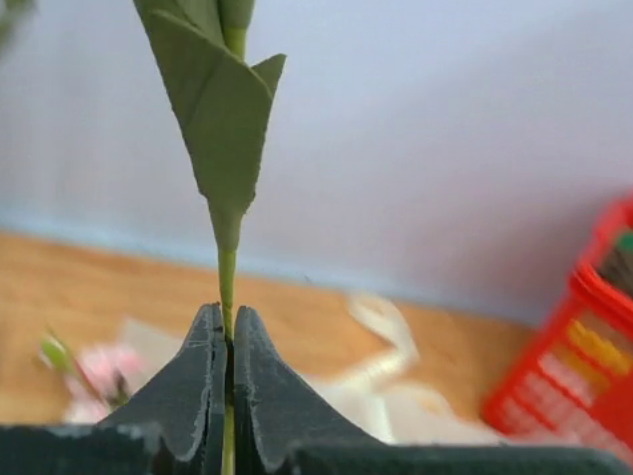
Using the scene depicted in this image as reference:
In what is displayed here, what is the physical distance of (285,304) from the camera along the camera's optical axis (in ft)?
2.387

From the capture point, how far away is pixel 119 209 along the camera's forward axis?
26.49 inches

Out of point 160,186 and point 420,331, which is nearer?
point 160,186

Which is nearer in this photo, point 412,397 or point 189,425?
point 189,425

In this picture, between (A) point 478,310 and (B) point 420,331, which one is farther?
(A) point 478,310

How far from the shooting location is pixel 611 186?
775mm

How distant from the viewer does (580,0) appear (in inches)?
24.03

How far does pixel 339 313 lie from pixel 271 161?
0.727 feet

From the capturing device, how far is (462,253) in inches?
31.91

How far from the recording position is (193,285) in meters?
0.686

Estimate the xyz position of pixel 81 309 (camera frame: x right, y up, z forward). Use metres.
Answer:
(-0.254, -0.078, 0.593)

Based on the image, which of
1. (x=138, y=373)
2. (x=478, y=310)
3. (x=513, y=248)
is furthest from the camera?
(x=478, y=310)

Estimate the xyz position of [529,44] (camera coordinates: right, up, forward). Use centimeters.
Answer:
(21.6, 19.8, 63.0)

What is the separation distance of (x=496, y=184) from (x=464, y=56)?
0.183 m

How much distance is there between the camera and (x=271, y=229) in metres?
0.731

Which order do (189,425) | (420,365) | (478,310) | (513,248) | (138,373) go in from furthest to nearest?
(478,310) > (513,248) > (420,365) > (138,373) > (189,425)

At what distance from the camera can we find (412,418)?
0.647m

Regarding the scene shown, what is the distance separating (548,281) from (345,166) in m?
0.380

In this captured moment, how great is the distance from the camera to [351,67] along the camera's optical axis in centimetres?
60.9

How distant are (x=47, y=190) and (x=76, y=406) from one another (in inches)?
11.61

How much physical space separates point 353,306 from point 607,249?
30.0 cm

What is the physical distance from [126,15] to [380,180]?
34.3cm

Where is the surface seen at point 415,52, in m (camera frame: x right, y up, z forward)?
(0.099, 0.189, 0.612)
